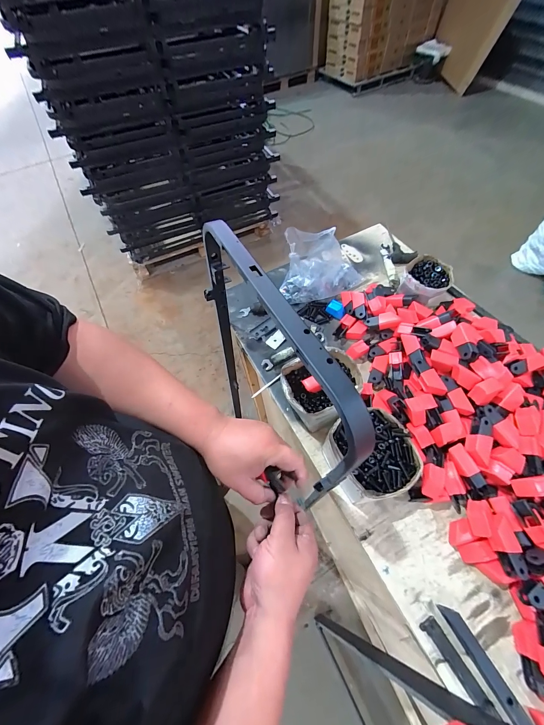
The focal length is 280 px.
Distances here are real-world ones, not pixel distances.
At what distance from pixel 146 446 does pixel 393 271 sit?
0.827 m

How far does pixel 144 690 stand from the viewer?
18.7 centimetres

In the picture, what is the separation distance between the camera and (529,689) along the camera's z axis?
431 mm

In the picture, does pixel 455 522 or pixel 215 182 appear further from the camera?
pixel 215 182

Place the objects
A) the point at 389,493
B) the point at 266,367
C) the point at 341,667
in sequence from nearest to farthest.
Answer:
the point at 389,493, the point at 266,367, the point at 341,667

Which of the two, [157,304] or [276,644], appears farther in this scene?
[157,304]

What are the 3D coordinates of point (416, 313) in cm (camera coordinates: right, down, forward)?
(37.4, -12.6, 72.8)

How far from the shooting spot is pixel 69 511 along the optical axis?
20.7 centimetres

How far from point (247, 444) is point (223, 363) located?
4.300 ft

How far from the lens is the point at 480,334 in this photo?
651mm

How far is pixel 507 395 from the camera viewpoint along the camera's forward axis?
575 millimetres

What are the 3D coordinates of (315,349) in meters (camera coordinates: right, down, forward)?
(0.054, -0.017, 0.347)

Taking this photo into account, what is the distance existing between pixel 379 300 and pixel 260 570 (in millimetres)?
642

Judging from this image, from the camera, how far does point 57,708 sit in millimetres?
141

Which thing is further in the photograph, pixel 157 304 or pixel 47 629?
pixel 157 304

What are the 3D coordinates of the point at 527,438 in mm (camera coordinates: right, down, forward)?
(484, 143, 536)

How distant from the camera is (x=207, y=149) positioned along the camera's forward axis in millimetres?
1646

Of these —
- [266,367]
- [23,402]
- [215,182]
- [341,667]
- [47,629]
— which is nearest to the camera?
[47,629]

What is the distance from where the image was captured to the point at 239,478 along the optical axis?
0.348 metres

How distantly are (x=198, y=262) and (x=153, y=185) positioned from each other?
0.524 meters

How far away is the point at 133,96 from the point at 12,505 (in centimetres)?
202.9

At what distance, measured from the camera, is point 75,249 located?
2.292 metres

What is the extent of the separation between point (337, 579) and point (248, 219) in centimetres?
222.7
